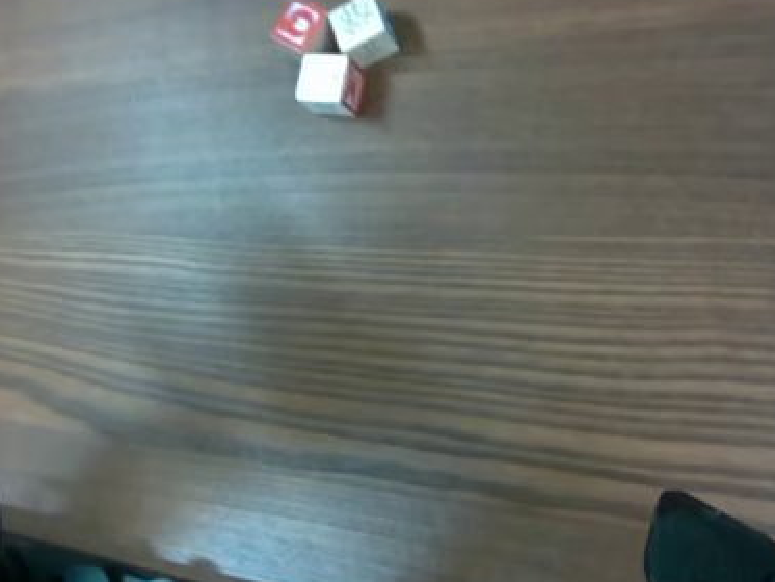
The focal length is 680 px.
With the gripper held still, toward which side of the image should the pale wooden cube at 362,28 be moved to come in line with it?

Left

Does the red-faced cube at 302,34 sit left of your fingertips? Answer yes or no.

Yes

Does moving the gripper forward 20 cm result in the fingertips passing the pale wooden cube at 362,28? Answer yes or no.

No

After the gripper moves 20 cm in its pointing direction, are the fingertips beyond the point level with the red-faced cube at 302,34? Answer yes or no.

No

